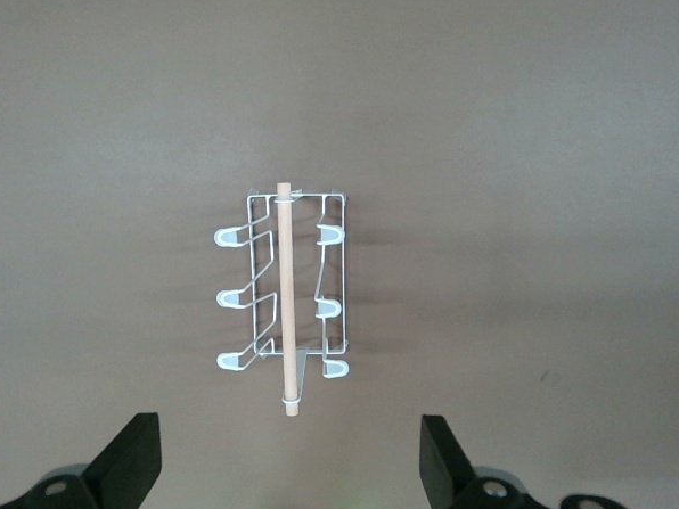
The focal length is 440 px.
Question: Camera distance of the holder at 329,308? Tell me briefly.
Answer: Seen from the camera, the holder at 329,308 lies at a depth of 473 millimetres.

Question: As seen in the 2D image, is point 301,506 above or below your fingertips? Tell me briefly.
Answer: Point 301,506 appears below the fingertips in the 2D image.

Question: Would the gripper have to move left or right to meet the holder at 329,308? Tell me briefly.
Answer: Aligning the TCP with the holder at 329,308 requires a shift to the right.

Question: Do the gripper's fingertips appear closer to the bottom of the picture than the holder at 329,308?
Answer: Yes.

